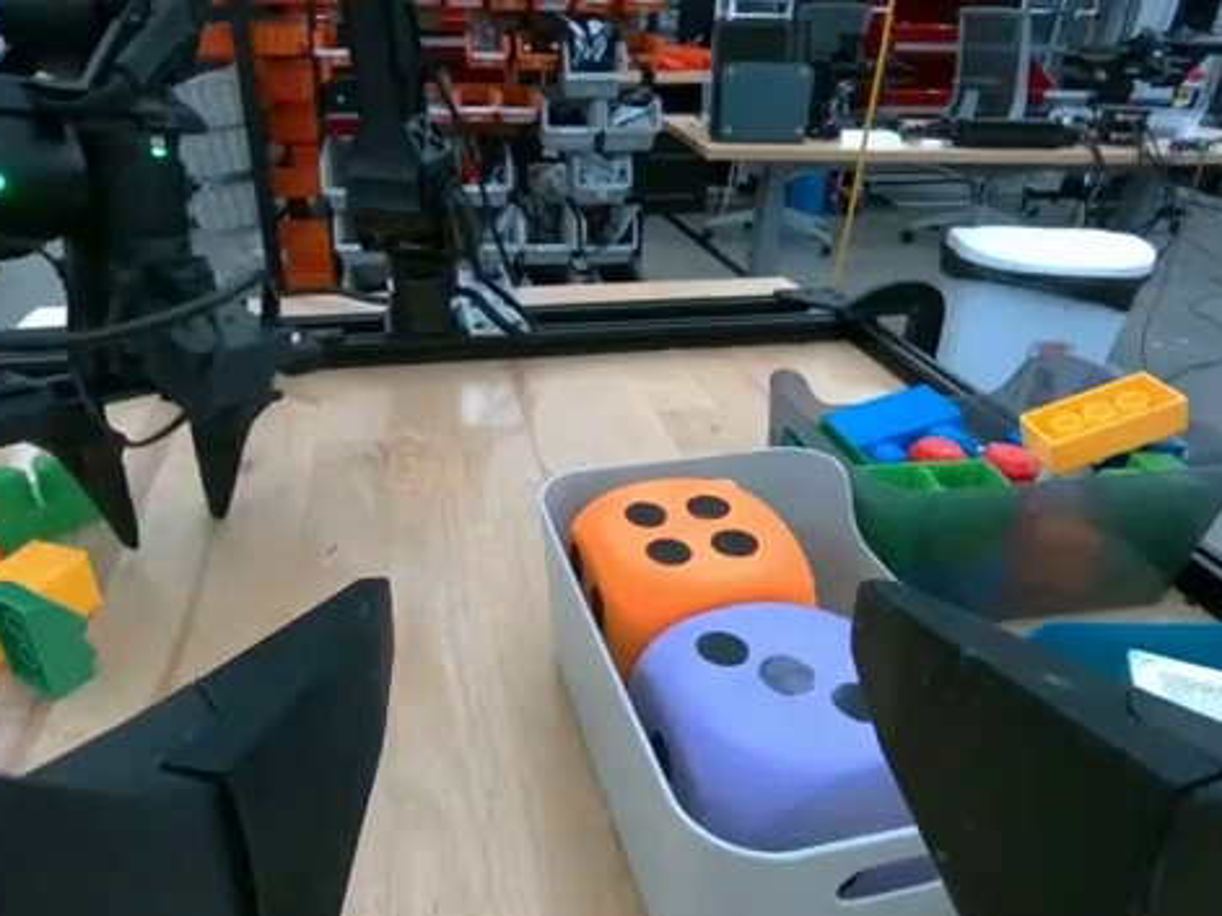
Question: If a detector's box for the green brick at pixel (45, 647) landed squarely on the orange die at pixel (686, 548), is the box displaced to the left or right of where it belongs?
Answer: Right

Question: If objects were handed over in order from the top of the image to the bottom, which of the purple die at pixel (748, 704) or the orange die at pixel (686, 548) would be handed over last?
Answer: The purple die

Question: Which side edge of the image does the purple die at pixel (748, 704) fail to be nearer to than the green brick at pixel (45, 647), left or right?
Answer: Left

